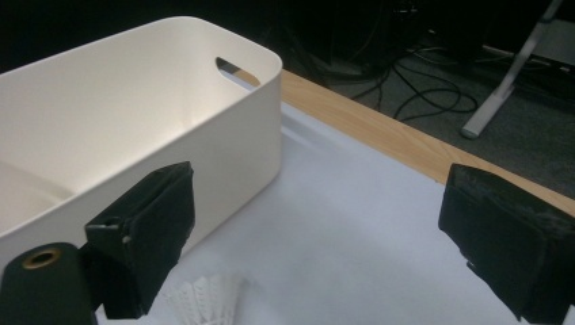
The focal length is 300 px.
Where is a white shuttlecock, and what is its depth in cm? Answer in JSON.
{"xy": [202, 301], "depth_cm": 22.0}
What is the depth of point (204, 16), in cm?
130.9
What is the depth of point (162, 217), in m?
0.07
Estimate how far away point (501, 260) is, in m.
0.07
